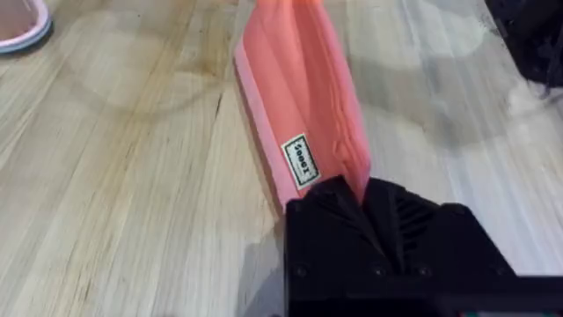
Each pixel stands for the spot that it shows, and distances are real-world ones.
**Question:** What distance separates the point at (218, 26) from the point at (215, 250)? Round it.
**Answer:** Roughly 24 cm.

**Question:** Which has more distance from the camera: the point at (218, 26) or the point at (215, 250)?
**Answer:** The point at (218, 26) is further.

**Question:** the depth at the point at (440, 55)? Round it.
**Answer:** It's roughly 41 cm from the lens.

